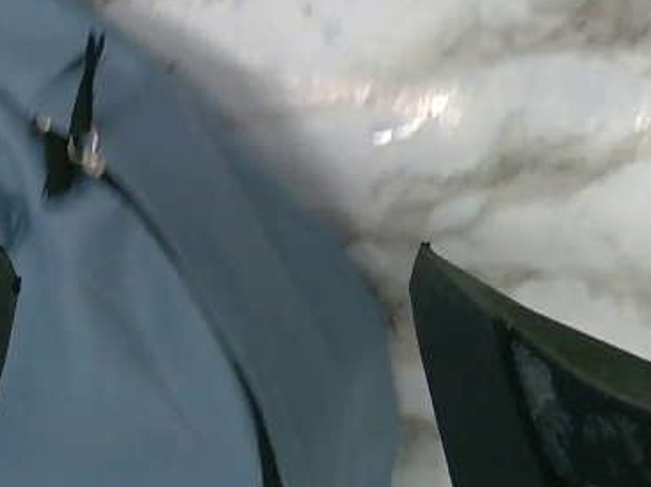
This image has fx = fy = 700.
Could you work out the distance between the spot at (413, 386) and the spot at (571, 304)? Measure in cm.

It's about 7.9 centimeters.

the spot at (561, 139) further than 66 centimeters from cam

no

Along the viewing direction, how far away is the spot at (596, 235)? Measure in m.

Estimated at 0.298 meters.

